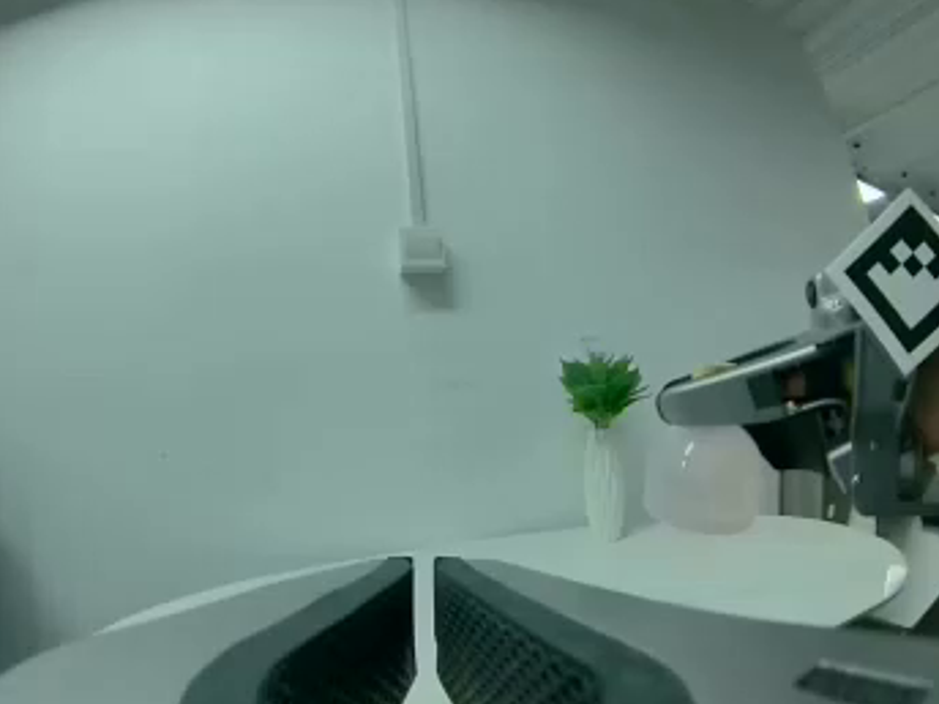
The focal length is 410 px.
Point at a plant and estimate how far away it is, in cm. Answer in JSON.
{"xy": [601, 386], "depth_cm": 67.1}
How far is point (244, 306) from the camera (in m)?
0.763
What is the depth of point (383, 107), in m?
0.839
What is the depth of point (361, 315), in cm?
79.4
